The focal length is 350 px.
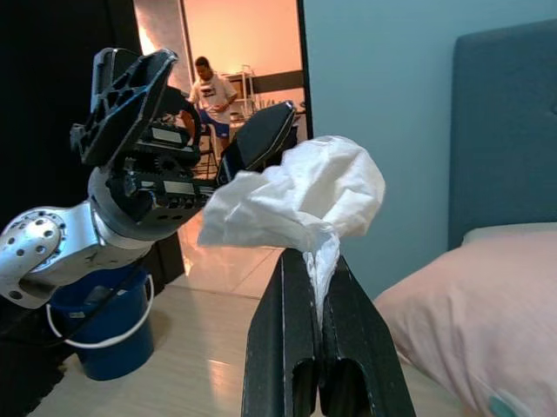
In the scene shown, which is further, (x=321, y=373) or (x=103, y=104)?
(x=103, y=104)

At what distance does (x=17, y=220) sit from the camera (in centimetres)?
25.1

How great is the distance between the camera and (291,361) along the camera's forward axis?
0.216 ft

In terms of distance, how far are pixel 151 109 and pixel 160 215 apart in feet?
0.27

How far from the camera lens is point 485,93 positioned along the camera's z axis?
0.87m

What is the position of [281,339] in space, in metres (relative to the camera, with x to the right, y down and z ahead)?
(0.001, 0.028, 0.072)

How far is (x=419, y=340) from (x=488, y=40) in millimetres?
755

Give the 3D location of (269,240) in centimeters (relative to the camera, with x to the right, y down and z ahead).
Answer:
(-0.2, 1.1, 10.2)

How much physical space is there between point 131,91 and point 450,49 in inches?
39.96

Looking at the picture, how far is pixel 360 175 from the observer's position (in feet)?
0.37

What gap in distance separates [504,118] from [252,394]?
1006 millimetres

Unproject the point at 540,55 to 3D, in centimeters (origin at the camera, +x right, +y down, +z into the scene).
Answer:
(60.6, -34.1, 82.0)

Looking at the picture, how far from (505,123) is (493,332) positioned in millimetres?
681

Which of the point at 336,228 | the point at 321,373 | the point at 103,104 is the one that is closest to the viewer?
the point at 321,373

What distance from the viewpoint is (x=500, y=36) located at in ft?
2.71

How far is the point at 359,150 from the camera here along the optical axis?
0.12m

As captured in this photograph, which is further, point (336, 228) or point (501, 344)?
point (501, 344)

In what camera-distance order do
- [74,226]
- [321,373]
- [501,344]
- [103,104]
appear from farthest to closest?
1. [501,344]
2. [74,226]
3. [103,104]
4. [321,373]

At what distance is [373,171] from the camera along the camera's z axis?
11.8 centimetres

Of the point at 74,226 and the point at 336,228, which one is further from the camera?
the point at 74,226

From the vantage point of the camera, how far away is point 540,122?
0.84m

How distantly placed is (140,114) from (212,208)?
0.223 feet

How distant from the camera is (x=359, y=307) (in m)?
0.07
